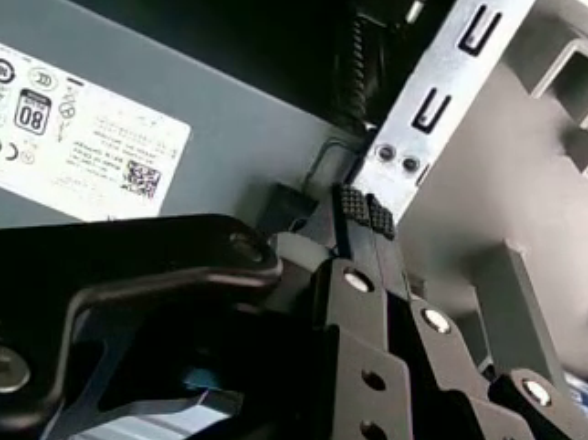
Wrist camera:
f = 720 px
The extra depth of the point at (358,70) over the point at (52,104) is 52 millimeters.
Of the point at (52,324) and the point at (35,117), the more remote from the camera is the point at (35,117).
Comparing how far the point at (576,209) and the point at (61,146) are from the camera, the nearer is the point at (61,146).
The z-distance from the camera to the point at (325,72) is 240 millimeters.
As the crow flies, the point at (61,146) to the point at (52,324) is 140 millimeters.
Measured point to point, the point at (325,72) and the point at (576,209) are 199 millimeters apart.
